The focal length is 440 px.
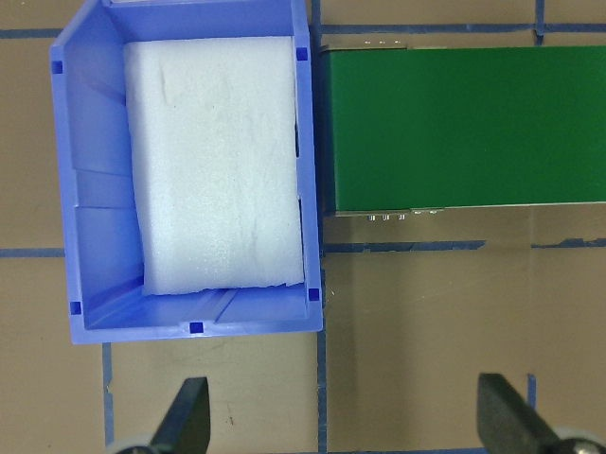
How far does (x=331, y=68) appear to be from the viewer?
409 millimetres

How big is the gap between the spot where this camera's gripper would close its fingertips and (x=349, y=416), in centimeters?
37.5

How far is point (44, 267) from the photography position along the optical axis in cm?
48.5

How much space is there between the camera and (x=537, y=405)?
0.503m

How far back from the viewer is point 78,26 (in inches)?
14.41

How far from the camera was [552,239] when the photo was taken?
0.493 meters

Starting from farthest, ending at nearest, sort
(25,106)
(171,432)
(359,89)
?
(25,106) → (359,89) → (171,432)

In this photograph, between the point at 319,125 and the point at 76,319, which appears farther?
the point at 319,125

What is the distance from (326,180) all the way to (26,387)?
0.408m

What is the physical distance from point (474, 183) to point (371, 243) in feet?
0.420

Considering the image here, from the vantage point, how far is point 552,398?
19.79 inches

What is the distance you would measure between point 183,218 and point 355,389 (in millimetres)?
269

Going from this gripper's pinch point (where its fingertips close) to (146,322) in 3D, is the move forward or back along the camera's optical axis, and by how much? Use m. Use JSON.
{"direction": "forward", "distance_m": 0.206}

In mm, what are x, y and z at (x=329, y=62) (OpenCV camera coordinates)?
(22, -155, 410)

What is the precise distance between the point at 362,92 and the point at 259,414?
36.5 cm

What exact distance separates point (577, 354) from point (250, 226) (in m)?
0.398

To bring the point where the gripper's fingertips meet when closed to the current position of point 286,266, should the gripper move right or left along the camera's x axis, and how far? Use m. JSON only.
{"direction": "left", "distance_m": 0.032}

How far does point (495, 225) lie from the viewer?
0.491 m

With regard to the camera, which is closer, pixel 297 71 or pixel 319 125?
pixel 297 71

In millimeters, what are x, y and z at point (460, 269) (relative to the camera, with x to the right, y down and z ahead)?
(174, 45, 492)

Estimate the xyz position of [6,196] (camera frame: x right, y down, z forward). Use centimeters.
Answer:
(-32.9, -3.6, 48.1)

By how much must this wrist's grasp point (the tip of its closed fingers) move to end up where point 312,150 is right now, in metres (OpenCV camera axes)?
(-0.007, -0.119, 0.185)

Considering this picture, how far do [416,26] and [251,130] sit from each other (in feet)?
0.706

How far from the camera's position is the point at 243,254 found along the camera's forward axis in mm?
454

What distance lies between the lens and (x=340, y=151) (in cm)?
41.1

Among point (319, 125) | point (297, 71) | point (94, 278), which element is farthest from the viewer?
point (319, 125)
